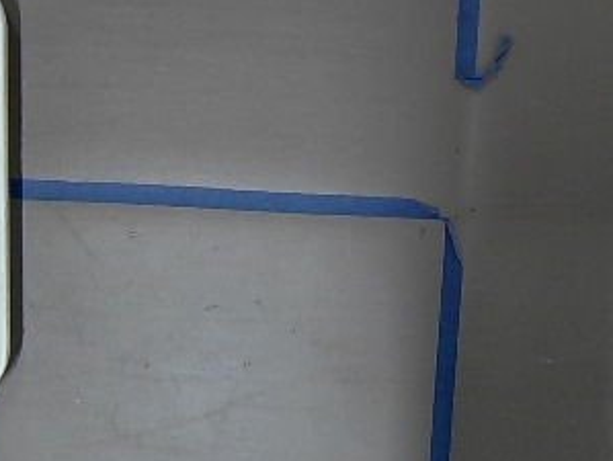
Looking through the camera, the point at [349, 412] is about 48.3 centimetres away.
Along the camera's viewing axis, the point at [263, 60] is 46.5 centimetres out.
Measured point to point, the point at [197, 406] and the point at [349, 412] are 7.7 centimetres apart.
The distance between the lens and the point at [113, 384] is 49.1 centimetres.
